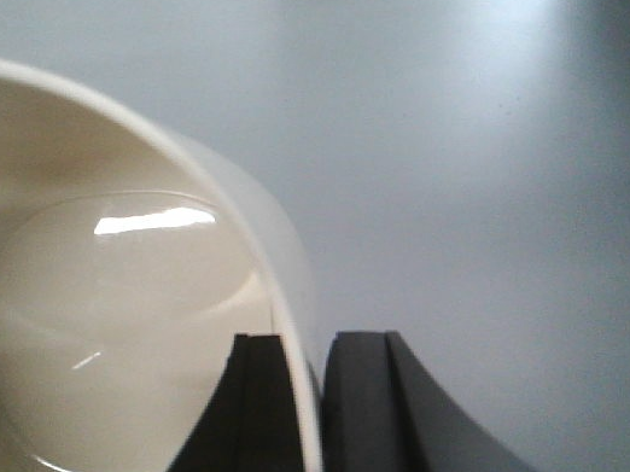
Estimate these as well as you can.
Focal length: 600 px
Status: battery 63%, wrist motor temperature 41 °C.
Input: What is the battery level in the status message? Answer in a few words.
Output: 63%
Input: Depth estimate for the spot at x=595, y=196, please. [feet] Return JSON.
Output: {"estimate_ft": 4}
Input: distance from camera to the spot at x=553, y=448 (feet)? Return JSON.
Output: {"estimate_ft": 3}
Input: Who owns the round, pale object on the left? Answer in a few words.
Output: Can't tell from the photo.
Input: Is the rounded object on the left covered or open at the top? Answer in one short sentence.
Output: It is open at the top.
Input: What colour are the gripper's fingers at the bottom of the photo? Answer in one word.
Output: Black
